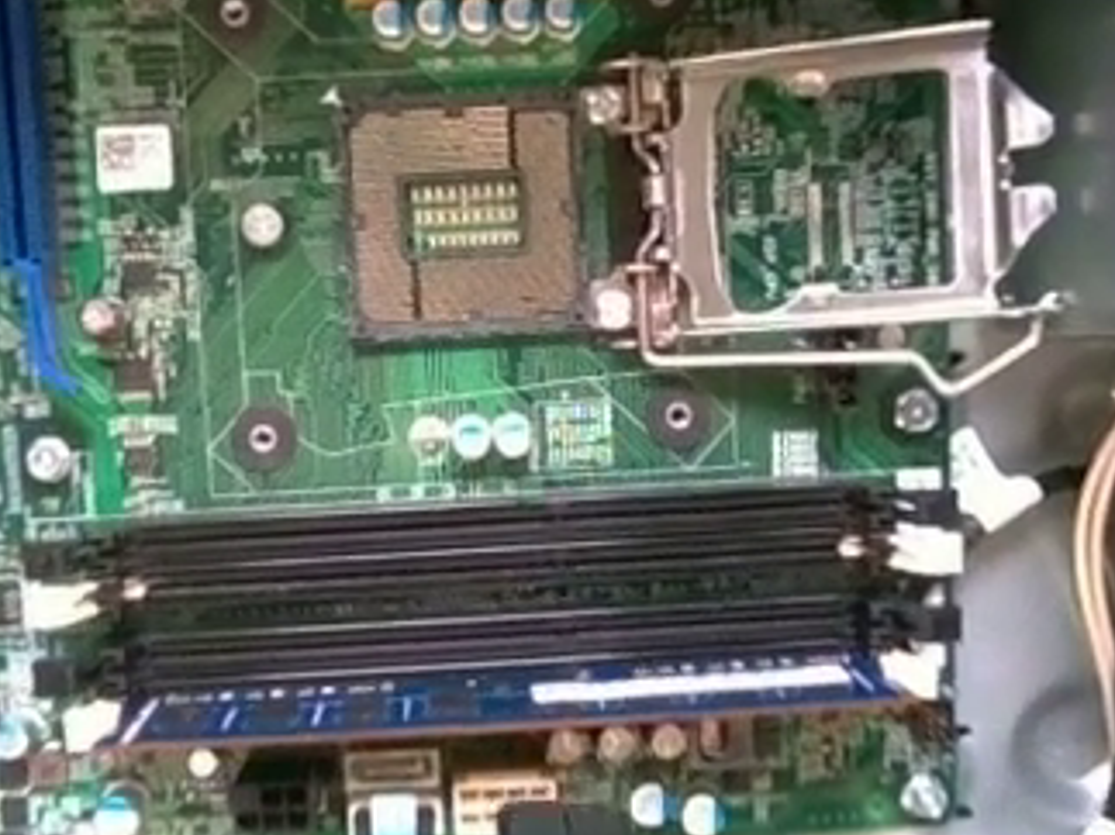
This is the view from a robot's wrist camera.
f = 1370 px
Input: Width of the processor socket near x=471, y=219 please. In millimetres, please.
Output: I'd put it at 40 mm.
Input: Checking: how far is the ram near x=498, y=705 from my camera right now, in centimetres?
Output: It's 23.2 cm away.
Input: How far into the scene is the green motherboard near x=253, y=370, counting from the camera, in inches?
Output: Maybe 9.7 in.
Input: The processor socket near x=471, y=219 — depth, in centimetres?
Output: Somewhere near 24.2 cm.
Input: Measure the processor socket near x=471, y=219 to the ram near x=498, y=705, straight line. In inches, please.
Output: Best guess: 3.4 in.
